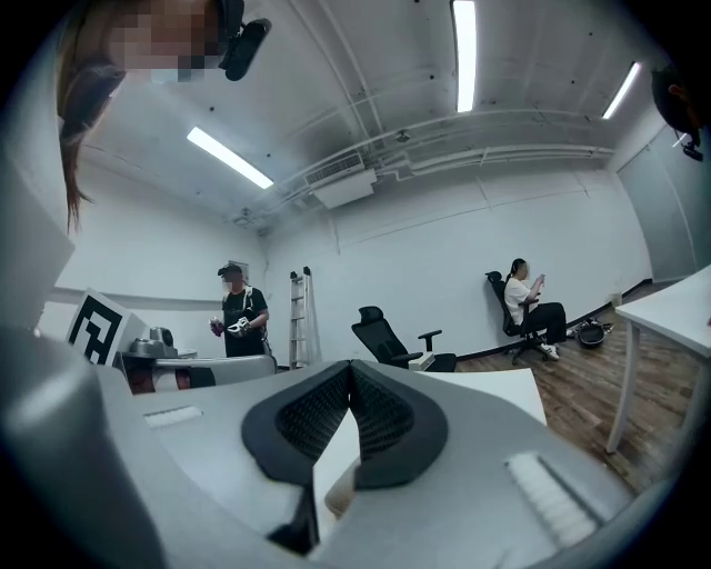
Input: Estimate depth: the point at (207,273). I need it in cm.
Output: 210.3 cm
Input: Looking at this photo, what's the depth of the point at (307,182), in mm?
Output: 2106 mm
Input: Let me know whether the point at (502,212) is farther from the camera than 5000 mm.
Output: No
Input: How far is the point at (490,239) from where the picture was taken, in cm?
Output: 189.9 cm
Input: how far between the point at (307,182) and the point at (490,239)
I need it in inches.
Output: 104.9 in
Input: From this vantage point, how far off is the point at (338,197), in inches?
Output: 96.2 in
